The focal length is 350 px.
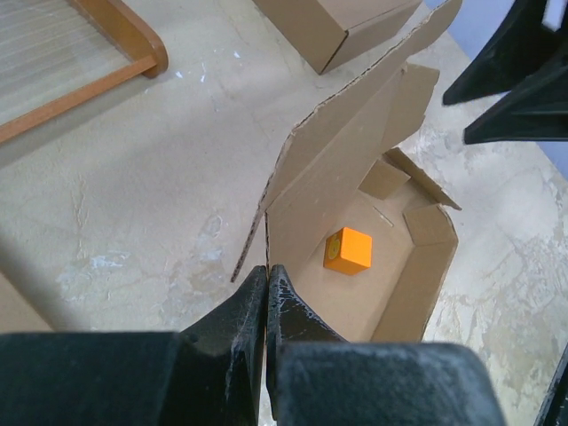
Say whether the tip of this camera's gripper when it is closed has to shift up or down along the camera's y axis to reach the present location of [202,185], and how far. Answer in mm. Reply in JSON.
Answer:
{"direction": "up", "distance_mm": 50}

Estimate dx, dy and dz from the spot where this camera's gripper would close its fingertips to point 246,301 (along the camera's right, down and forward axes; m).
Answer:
(-0.004, 0.000, -0.048)

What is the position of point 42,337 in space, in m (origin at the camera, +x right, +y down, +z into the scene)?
(-0.024, 0.012, 0.033)

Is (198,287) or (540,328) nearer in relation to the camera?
(198,287)

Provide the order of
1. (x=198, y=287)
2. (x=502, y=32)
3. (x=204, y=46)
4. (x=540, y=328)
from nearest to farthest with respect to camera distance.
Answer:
(x=198, y=287), (x=502, y=32), (x=204, y=46), (x=540, y=328)

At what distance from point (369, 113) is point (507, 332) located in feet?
1.011

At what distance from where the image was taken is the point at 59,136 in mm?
253

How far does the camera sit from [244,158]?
0.313 m

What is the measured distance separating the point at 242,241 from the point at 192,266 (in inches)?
1.79

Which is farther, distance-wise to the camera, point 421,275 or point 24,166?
point 421,275

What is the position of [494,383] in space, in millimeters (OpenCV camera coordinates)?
(202, 165, 335)

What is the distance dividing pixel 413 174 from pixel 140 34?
0.893ft

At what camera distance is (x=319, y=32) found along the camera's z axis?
365mm

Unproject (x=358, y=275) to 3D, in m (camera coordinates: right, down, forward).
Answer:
(0.063, 0.054, 0.311)

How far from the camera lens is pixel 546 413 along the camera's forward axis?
0.348 meters

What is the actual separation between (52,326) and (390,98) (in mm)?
262

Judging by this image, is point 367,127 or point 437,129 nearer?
point 367,127

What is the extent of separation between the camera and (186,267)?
0.256 m

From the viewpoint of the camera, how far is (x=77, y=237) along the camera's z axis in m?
0.233

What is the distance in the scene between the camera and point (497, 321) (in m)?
0.368

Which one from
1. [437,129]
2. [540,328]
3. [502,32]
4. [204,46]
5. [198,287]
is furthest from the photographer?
[437,129]

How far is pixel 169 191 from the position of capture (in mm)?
272

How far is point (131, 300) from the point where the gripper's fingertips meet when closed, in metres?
0.134

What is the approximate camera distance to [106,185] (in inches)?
9.99

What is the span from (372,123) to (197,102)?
0.170 metres

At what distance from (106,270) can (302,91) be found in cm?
26.3

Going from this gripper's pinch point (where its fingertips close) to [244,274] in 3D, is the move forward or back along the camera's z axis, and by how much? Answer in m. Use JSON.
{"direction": "forward", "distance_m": 0.124}
